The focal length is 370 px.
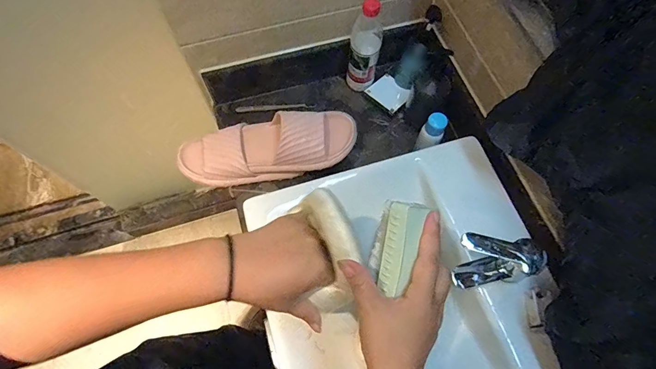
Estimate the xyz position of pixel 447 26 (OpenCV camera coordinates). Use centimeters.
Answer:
(22.5, -29.7, 69.0)

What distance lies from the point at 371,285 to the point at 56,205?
1413mm

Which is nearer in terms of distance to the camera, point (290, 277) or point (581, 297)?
point (290, 277)

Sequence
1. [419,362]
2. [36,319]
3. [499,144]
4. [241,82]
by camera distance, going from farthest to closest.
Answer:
[241,82] > [499,144] > [419,362] > [36,319]

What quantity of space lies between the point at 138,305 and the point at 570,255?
1.586 feet

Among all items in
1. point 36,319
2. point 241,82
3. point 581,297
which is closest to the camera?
point 36,319

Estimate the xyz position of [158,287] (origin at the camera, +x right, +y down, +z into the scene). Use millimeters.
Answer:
(-144, 87, 311)

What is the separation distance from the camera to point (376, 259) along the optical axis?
0.375m

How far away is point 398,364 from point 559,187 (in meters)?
0.321

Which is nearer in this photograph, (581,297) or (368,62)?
(581,297)

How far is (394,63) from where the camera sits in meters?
0.813

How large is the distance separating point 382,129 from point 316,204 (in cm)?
45.2

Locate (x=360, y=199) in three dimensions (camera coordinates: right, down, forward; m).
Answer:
(0.055, 0.026, 0.626)

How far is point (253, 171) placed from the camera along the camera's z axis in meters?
0.711

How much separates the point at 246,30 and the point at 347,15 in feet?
0.653

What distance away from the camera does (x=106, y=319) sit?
11.95 inches

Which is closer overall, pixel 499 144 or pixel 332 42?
pixel 499 144

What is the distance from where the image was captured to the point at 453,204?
61.7 centimetres

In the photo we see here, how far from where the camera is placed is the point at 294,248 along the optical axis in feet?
1.145

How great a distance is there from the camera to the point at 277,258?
343mm

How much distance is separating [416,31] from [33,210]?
54.58 inches

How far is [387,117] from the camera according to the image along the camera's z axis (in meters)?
0.790

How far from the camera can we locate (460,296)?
2.012 feet
